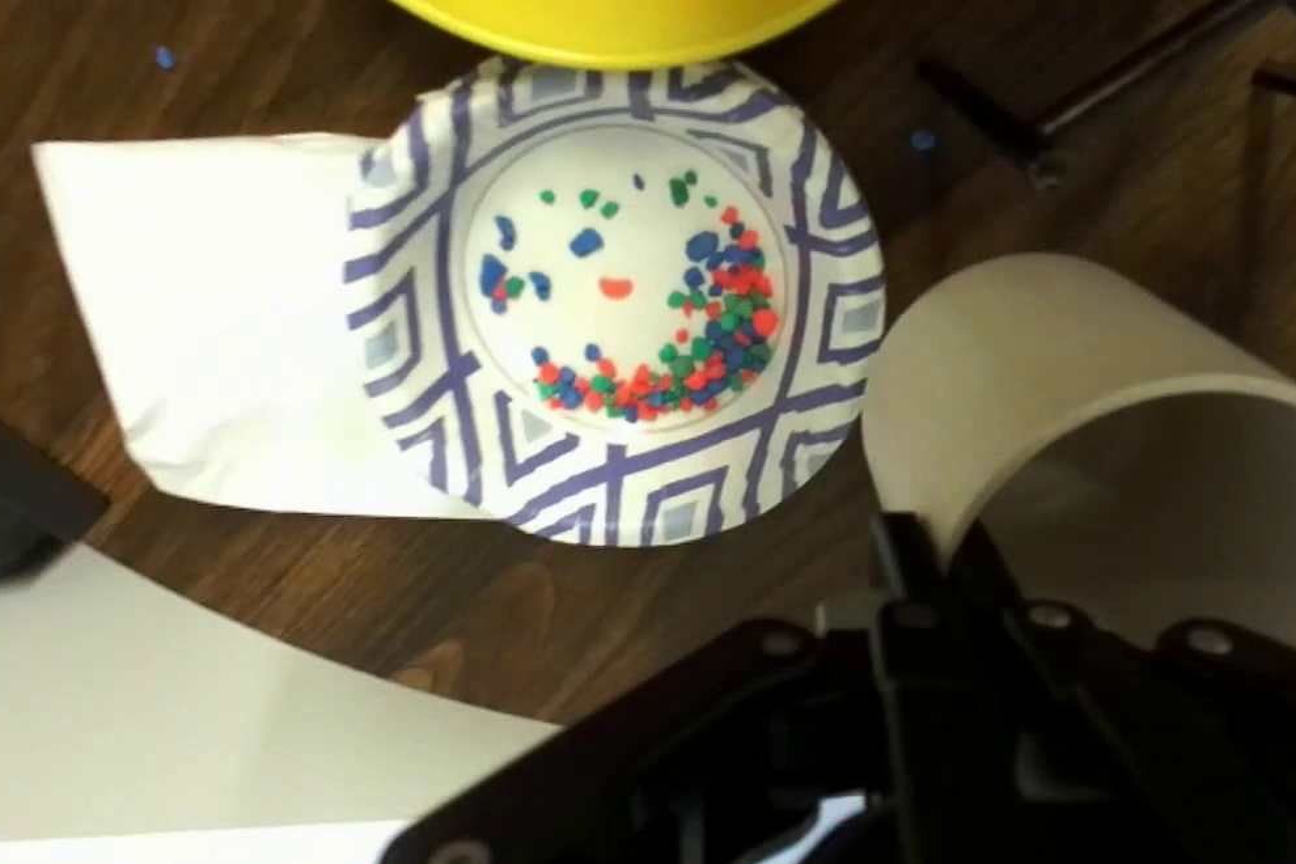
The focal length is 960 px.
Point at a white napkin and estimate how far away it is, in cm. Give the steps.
Pixel: (219, 314)
Edges: (201, 139), (305, 510)
Size in pixels = √((305 − 201)² + (510 − 139)²) = 385 px
Actual size ≈ 12.3 cm
Distance = focal length × actual size ÷ size in pixels = 960 × 12.3 ÷ 385 = 30.7 cm
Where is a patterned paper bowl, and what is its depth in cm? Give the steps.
Pixel: (822, 432)
Edges: (353, 297), (884, 309)
Size in pixels = √((884 − 353)² + (309 − 297)²) = 531 px
Actual size ≈ 14.8 cm
Distance = focal length × actual size ÷ size in pixels = 960 × 14.8 ÷ 531 = 26.8 cm
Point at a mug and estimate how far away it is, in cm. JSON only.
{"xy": [1212, 509], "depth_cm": 20.5}
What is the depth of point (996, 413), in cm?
15.9
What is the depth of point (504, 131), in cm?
25.5
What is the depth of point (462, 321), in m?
0.300
